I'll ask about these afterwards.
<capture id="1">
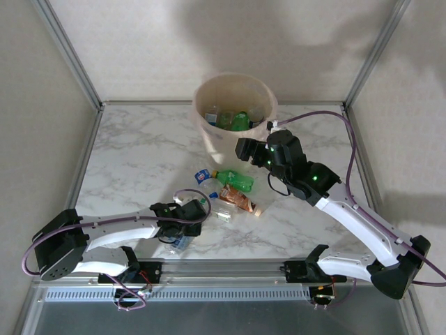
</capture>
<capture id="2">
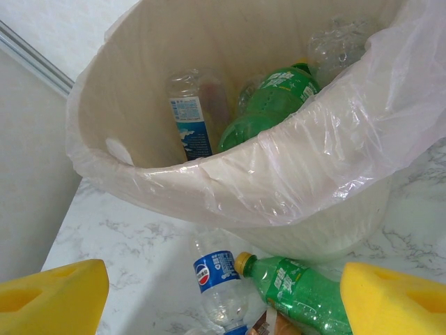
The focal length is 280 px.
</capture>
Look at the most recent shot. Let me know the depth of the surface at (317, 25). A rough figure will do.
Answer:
29 centimetres
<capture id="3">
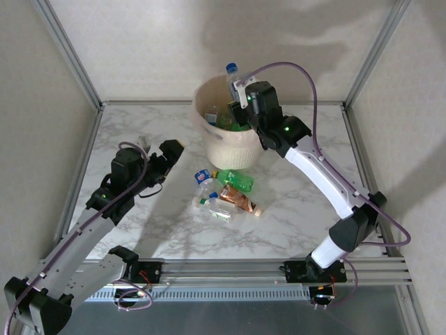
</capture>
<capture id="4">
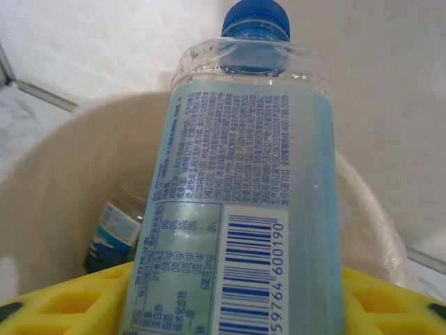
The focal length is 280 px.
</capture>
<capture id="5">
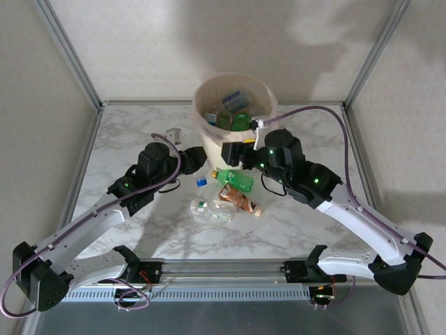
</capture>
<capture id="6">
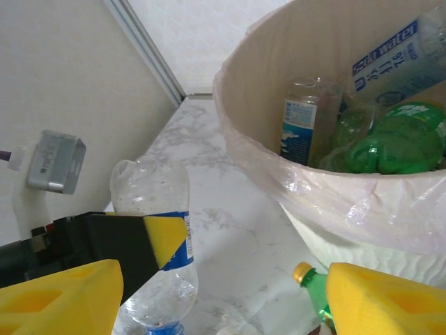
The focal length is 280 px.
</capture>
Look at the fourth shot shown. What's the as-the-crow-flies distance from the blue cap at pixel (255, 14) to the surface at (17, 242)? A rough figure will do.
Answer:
20 centimetres
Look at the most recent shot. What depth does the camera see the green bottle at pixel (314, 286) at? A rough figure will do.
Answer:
36 centimetres
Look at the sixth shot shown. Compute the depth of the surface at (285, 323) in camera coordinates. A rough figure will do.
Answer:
38 centimetres
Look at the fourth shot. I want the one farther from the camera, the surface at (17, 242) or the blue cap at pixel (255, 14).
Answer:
The surface at (17, 242)
